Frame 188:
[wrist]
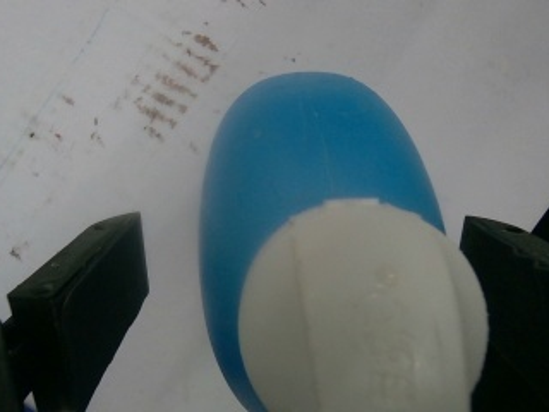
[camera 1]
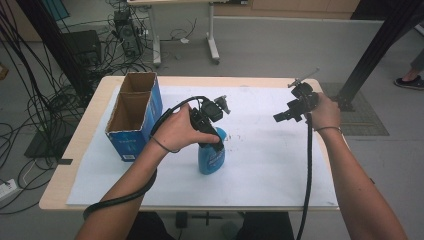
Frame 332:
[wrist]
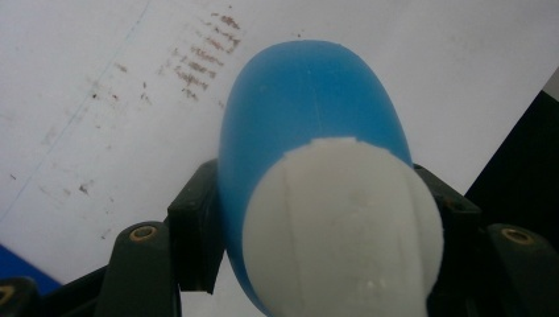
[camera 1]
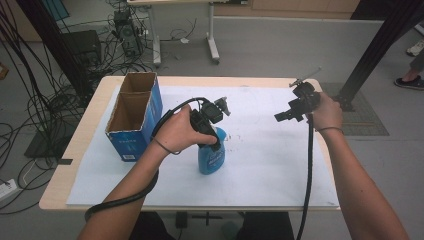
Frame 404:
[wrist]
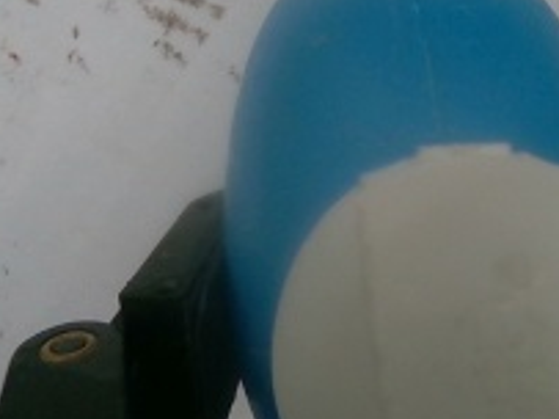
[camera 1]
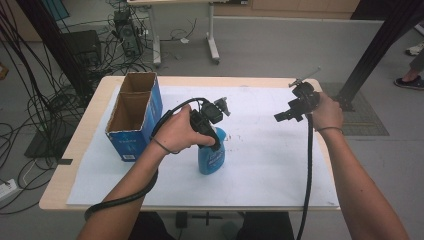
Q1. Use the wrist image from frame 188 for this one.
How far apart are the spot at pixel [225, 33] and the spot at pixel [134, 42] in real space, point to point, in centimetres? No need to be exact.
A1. ~6 centimeters.

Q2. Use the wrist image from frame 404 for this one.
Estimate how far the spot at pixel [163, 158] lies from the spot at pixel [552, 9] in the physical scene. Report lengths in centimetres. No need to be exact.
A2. ~16 centimeters.

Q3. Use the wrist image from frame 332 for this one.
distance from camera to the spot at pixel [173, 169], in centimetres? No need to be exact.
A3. ~23 centimeters.

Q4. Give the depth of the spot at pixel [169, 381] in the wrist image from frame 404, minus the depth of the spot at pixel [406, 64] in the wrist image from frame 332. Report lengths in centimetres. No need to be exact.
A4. -16 centimeters.

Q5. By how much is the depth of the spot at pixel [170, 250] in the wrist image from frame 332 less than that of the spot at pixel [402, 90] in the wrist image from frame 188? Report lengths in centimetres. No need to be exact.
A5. 17 centimeters.

